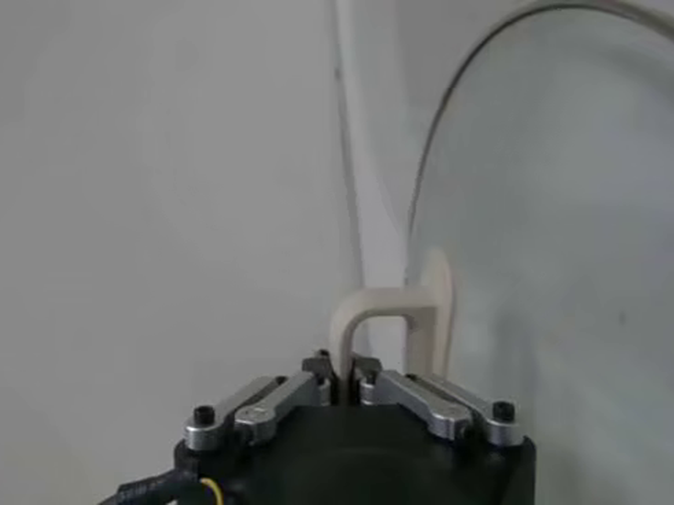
distance camera to pixel (533, 233) = 19.3 cm.
camera range to pixel (596, 389) = 17.0 cm.
measured depth of pixel (356, 44) = 42.0 cm.
pixel (228, 56) depth value = 47.3 cm.
lens-to-pixel (566, 154) distance = 16.6 cm.
3D distance between pixel (187, 231) and pixel (109, 51) = 19.8 cm.
